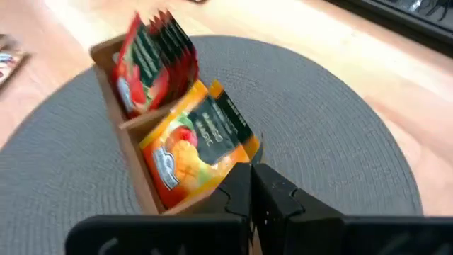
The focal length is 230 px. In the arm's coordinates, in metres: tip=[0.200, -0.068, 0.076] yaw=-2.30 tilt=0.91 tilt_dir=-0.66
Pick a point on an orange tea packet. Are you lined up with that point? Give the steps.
Orange tea packet: pixel (202, 140)
Where the gripper would land if it went straight down: (250, 209)
Gap right in the image ≈ -0.031 m
Gap up in the image ≈ 0.033 m
Image right, in the arm's axes = (cos(yaw), sin(yaw)) = (cos(-2.30), sin(-2.30)) = (-0.666, -0.746)
Image up, in the arm's axes = (-sin(yaw), cos(yaw)) = (0.746, -0.666)
Move = gap right × image right + gap up × image up = -0.031 × (-0.666, -0.746) + 0.033 × (0.746, -0.666) = (0.045, 0.001) m
Goal = tip + move = (0.200, -0.068) + (0.045, 0.001) = (0.245, -0.067) m
Distance to move = √(0.045² + 0.001²) = 0.045 m
Lined up (within 0.02 m)? 0.045 ≥ 0.02, so no
